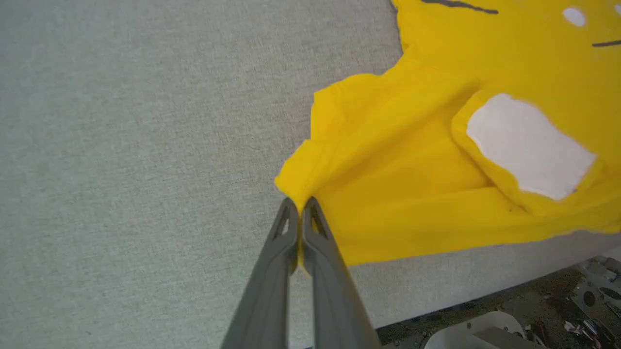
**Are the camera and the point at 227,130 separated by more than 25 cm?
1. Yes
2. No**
2

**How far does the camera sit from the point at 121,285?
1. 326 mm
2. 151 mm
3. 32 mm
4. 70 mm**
2

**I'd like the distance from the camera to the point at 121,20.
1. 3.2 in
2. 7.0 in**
2

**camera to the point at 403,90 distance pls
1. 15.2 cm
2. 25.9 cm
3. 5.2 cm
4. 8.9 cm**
1

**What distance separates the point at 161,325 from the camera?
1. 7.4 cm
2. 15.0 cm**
2

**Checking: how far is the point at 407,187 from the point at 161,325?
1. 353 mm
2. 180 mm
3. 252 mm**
2

